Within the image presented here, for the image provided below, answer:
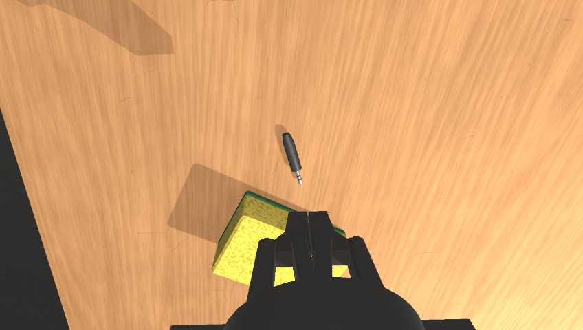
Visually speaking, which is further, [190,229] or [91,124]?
[190,229]

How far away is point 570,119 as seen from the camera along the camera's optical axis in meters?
0.23

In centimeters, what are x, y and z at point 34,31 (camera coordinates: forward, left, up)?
(19.3, 16.3, 8.5)

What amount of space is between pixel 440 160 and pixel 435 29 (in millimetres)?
100

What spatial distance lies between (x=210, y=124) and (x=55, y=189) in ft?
0.46

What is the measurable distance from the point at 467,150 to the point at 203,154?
20.9 centimetres

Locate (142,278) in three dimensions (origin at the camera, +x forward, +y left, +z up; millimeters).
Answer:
(293, 143, -109)

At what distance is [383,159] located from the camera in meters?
0.24

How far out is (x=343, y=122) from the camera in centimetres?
22.9

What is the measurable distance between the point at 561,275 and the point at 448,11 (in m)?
0.30

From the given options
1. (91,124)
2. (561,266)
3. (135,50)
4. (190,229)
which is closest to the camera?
(135,50)

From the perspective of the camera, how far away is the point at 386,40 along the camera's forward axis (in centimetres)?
20.3

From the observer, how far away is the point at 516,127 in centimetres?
23.6

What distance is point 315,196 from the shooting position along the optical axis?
0.847 feet

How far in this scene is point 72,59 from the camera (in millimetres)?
201

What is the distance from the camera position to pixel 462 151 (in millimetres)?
244

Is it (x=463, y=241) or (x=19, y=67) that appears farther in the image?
(x=463, y=241)
